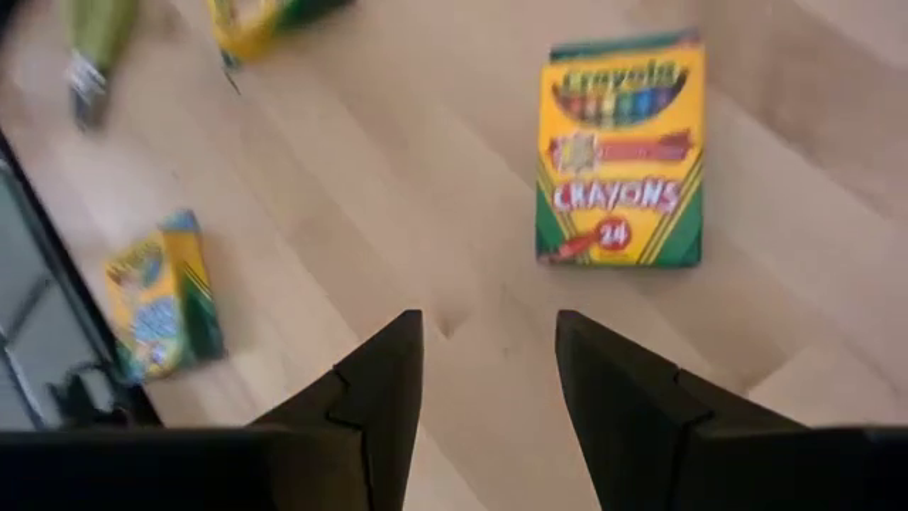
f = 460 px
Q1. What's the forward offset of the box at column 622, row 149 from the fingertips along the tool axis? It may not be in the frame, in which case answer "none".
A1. Around 4.6 inches.

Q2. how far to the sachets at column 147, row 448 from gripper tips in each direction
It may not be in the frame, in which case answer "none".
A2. none

